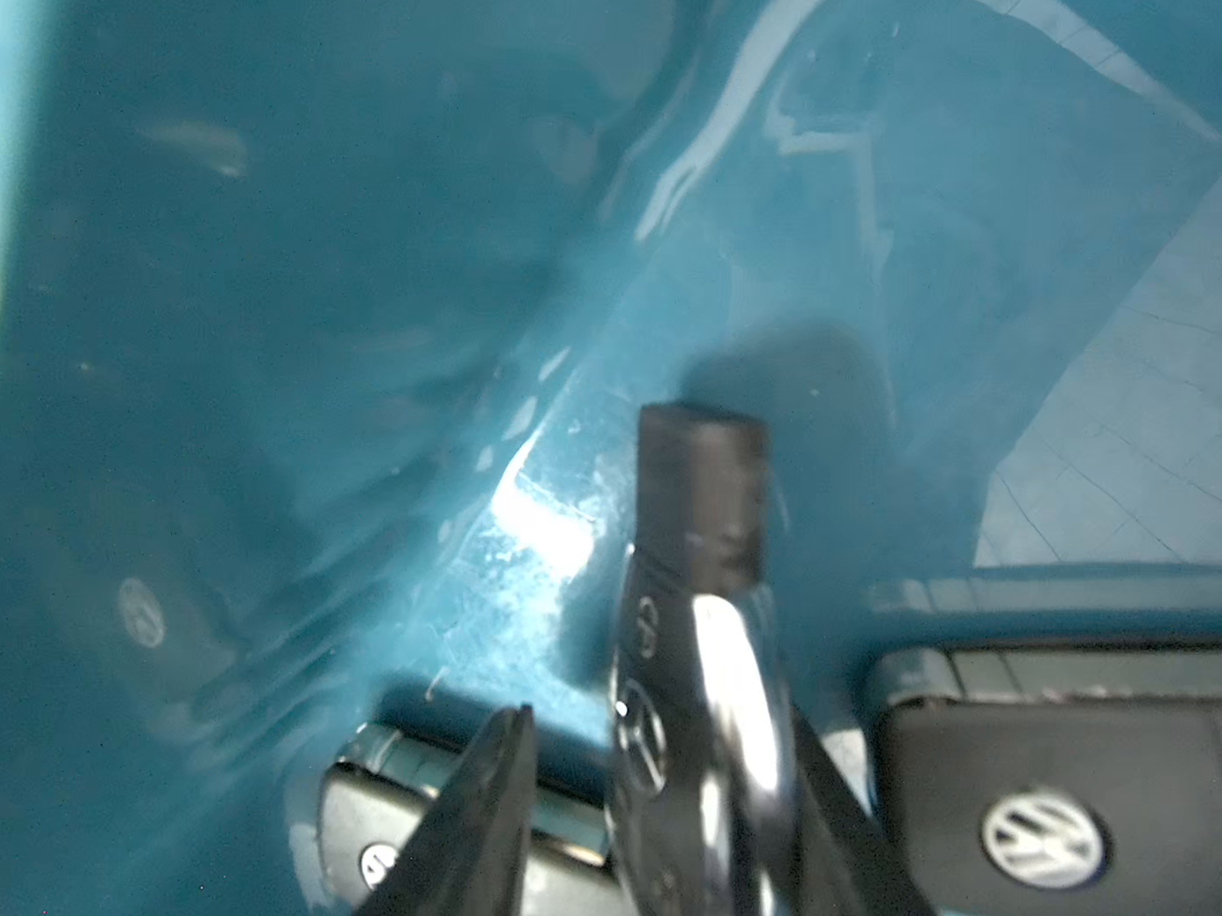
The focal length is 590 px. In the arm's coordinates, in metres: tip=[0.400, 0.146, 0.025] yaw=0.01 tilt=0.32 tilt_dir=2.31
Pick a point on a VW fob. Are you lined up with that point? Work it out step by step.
VW fob: at (1188, 789)
Spot straight below the gripper: (641, 739)
Offset right in the image ≈ 0.068 m
Offset up in the image ≈ 0.013 m, after correcting for the viewing angle (in raw pixels, the point is below the landing spot)
Image right, in the arm's axes = (cos(yaw), sin(yaw)) = (cos(0.01), sin(0.01)) = (1.000, 0.010)
Image up, in the arm's axes = (-sin(yaw), cos(yaw)) = (-0.010, 1.000)
Move = offset right * image right + offset up * image up = 0.068 * (1.000, 0.010) + 0.013 * (-0.010, 1.000) = (0.068, 0.014) m
Target = tip + move = (0.400, 0.146) + (0.068, 0.014) = (0.468, 0.160) m
Distance to move = sqrt(0.068^2 + 0.014^2) = 0.069 m
Lined up (within 0.02 m)? 0.069 >= 0.02, so no
